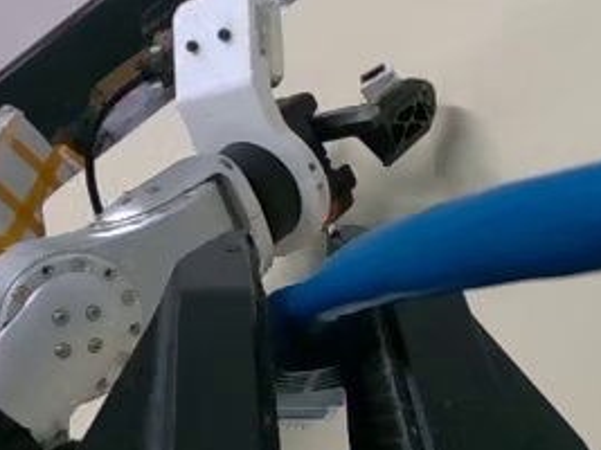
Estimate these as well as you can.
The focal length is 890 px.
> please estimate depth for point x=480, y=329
Around 76 mm
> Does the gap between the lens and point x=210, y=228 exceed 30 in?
Nope
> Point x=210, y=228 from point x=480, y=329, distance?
Around 248 mm
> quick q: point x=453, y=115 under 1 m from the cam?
Yep
